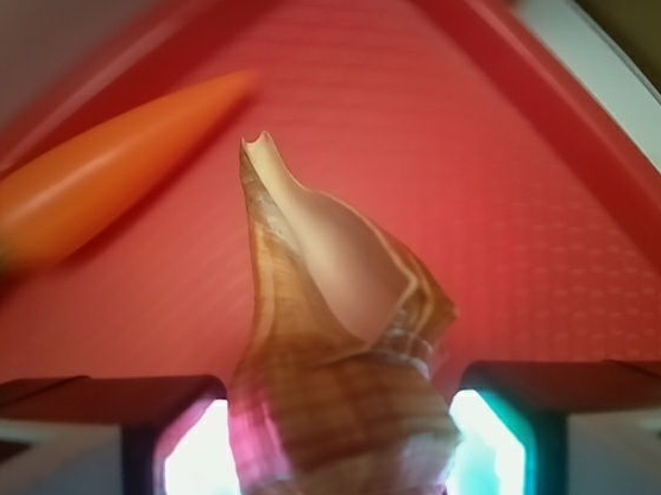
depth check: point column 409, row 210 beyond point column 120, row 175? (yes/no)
yes

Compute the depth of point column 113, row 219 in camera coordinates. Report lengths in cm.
12.7

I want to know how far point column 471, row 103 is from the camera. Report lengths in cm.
15.0

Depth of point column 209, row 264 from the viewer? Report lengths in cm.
13.3

